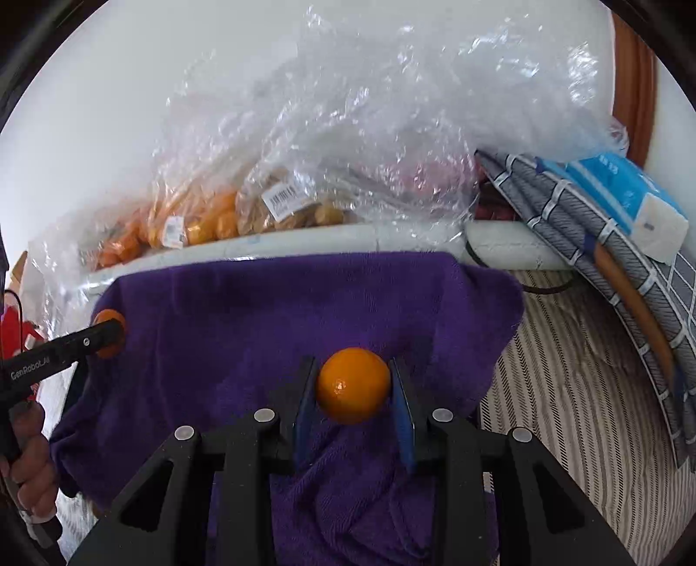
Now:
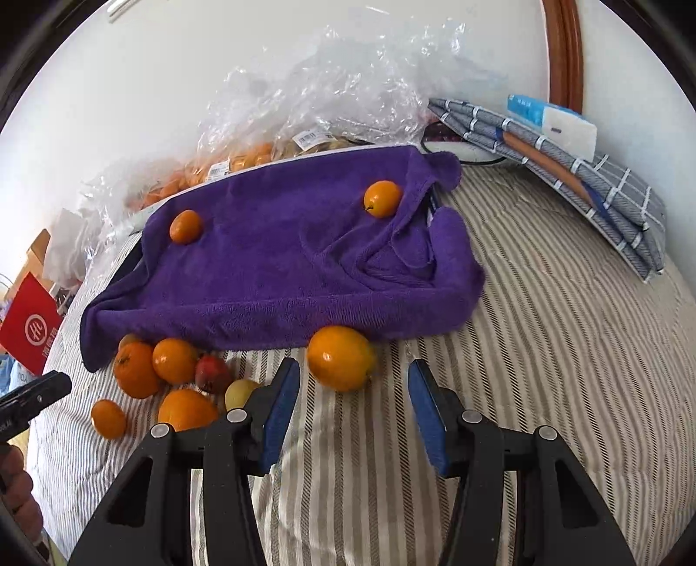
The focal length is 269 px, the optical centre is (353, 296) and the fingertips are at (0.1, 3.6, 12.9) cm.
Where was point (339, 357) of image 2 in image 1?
out of view
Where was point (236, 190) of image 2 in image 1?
[182, 292]
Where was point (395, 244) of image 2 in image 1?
[395, 501]
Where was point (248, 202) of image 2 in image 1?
[198, 318]
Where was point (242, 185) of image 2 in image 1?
[189, 288]
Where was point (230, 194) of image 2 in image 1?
[175, 301]
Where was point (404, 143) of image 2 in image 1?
[437, 238]
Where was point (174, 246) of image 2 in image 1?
[118, 372]
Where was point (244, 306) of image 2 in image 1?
out of view
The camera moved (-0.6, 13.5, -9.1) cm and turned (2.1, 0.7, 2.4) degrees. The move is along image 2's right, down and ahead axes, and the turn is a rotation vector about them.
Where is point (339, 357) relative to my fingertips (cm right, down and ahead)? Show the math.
In image 1: out of view, so can't triangulate
Estimated depth ≈ 12.2 cm
Right of the camera = (x - centre x) · depth / focal length = (339 - 353) · 12.2 / 269 = -0.6 cm
Down from the camera = (y - centre y) · depth / focal length = (357 - 296) · 12.2 / 269 = 2.8 cm
Offset = (right, down, depth) - fingertips = (-0.6, 2.8, 12.2) - (0.1, 3.6, 12.9) = (-0.7, -0.8, -0.7) cm
Between the fingers? yes
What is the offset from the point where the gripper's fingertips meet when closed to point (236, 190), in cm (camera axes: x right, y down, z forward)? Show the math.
In image 1: (182, 292)
Lens distortion: too large to triangulate
Estimated depth ≈ 28.0 cm
Right of the camera ≈ -13.9 cm
Down from the camera ≈ -12.6 cm
Offset = (right, down, depth) - fingertips = (-13.9, -12.6, 28.0) - (0.1, 3.6, 12.9) = (-14.0, -16.2, 15.1) cm
Between the fingers? no
